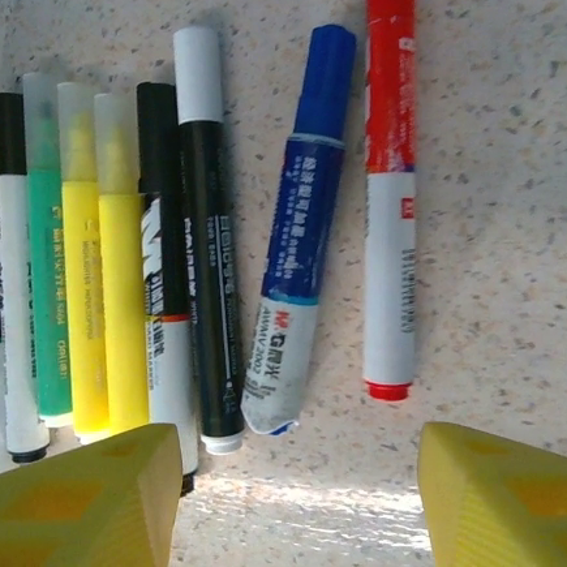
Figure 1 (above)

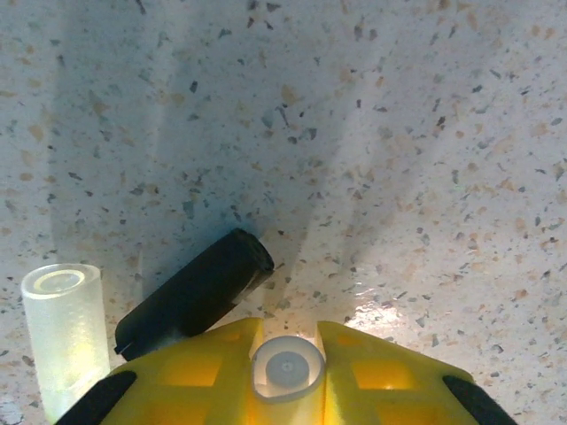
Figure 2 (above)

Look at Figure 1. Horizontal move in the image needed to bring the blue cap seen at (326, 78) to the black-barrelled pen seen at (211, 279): left.
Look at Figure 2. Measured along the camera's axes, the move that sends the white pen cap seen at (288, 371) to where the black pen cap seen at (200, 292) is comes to 0.019 m left, 0.019 m up and 0.003 m back.
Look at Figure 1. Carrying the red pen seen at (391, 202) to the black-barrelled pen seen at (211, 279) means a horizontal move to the left in the frame.
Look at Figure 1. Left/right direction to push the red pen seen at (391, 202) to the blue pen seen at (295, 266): left.
